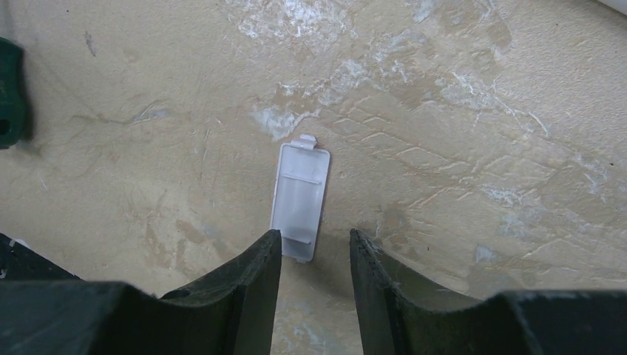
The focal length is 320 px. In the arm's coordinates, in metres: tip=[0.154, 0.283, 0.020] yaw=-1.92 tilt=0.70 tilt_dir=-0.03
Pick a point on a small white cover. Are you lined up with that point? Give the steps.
Small white cover: at (303, 160)
Spot straight below the gripper: (319, 233)
Offset right in the image: about -0.006 m
Offset up in the image: about 0.035 m
Image right, in the arm's axes = (cos(yaw), sin(yaw)) = (cos(-1.92), sin(-1.92)) = (-0.342, -0.940)
Image up, in the arm's axes = (-sin(yaw), cos(yaw)) = (0.940, -0.342)
Move = offset right * image right + offset up * image up = -0.006 * (-0.342, -0.940) + 0.035 * (0.940, -0.342) = (0.035, -0.006) m
Target = tip + move = (0.154, 0.283) + (0.035, -0.006) = (0.189, 0.277) m
Distance to move = sqrt(0.035^2 + (-0.006)^2) = 0.036 m
Lined up (within 0.02 m)? 0.036 >= 0.02, so no
